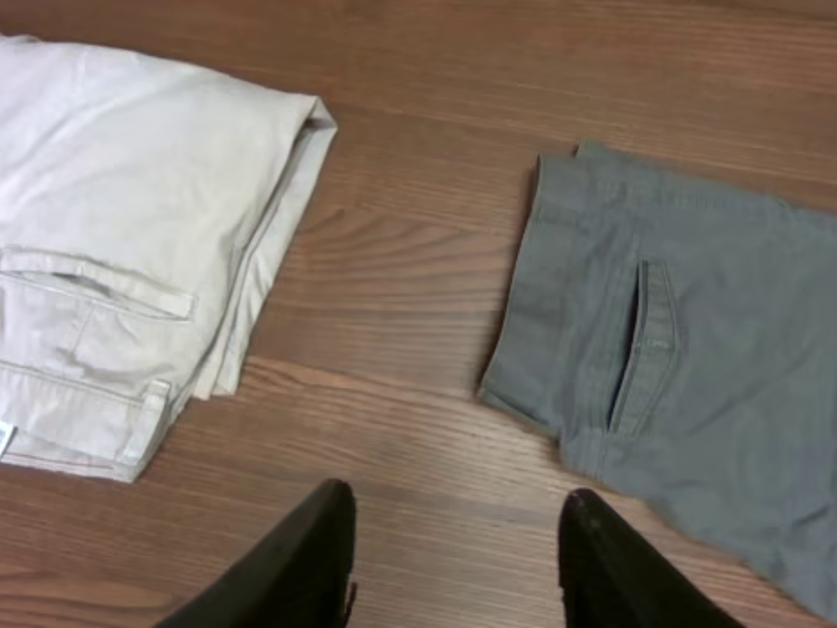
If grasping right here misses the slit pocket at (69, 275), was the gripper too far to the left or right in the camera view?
right
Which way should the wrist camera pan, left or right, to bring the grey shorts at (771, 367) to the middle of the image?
right
